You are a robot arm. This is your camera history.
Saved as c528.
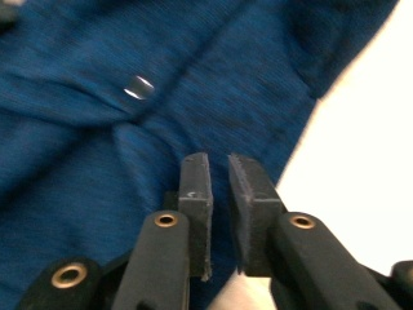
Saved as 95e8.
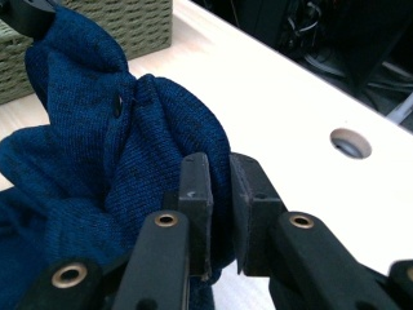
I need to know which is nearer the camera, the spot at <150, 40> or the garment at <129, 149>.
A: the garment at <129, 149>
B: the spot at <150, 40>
A
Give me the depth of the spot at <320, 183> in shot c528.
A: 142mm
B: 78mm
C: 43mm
A
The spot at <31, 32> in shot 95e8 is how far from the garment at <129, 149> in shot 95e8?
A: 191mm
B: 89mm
B
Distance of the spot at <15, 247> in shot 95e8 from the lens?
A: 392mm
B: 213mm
B
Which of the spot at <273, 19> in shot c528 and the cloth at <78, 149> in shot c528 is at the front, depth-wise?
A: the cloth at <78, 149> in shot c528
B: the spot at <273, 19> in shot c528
A
